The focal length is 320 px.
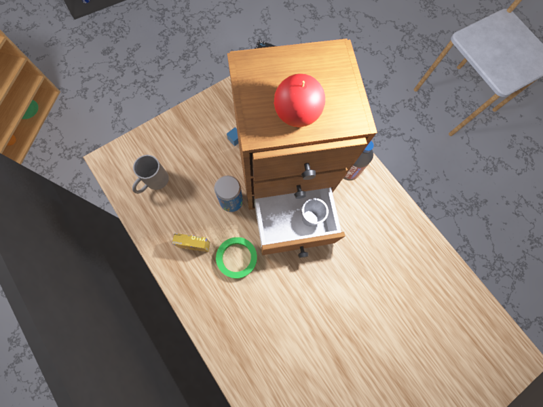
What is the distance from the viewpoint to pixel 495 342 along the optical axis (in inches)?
32.45

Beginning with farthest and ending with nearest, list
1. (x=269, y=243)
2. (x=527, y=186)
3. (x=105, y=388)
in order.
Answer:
(x=527, y=186), (x=269, y=243), (x=105, y=388)

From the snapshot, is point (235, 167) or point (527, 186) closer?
point (235, 167)

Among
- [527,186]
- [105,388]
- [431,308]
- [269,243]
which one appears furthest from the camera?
[527,186]

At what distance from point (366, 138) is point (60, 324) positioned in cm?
64.3

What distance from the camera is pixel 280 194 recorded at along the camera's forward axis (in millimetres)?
761

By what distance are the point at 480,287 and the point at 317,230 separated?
466 millimetres

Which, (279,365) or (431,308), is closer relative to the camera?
(279,365)

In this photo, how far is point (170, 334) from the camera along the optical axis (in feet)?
3.574

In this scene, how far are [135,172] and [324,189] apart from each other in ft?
1.627

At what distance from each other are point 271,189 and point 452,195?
1653 mm

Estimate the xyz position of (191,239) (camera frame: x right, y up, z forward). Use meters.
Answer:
(-0.199, -0.091, 0.792)

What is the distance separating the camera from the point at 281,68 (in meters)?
0.575

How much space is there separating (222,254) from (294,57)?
50.5cm

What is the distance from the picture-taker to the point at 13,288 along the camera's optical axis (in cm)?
52.3

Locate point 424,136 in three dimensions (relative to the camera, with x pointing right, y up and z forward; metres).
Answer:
(0.987, 0.431, 2.044)

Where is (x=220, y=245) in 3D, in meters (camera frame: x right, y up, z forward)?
(-0.134, -0.113, 0.841)

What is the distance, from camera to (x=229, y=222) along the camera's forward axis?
88.3cm

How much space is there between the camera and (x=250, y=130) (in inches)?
21.20

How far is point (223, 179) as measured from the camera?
31.05 inches

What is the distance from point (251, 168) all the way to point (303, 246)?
275 mm

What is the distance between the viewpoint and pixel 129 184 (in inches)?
35.52

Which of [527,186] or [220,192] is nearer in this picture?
[220,192]
